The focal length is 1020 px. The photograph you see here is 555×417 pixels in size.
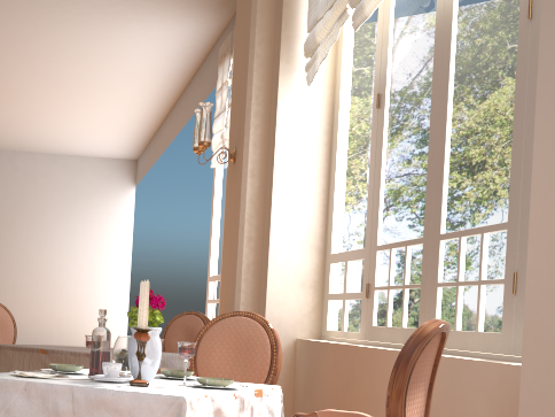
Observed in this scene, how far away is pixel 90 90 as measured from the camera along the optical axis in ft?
47.3

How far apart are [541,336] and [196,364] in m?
1.88

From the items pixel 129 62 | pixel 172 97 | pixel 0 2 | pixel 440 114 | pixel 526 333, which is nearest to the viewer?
pixel 526 333

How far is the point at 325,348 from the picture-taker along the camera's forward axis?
5.54m

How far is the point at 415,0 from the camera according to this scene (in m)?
5.13

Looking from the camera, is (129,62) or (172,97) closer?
(129,62)

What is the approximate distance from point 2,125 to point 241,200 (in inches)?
474

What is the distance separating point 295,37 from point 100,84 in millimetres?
8129

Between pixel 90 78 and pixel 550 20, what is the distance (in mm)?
11589

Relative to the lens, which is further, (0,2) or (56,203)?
(56,203)

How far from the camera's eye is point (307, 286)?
621cm

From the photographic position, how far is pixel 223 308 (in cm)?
669

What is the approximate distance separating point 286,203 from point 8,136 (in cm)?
1327

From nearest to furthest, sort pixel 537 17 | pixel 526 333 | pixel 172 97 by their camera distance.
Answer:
pixel 526 333
pixel 537 17
pixel 172 97

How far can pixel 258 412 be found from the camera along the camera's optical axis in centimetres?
326

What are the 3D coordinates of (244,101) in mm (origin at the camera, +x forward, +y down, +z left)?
(6494, -664, 210)

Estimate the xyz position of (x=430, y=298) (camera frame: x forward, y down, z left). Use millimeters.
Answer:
(4555, 397, -670)

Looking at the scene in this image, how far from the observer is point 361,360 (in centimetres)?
492

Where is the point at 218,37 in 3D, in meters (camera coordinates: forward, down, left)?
(11.53, -1.89, 0.67)

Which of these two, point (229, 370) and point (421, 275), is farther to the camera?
point (421, 275)

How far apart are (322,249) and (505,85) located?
2377 mm

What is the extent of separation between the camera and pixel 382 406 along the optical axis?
4.58 metres

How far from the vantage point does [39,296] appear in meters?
20.0
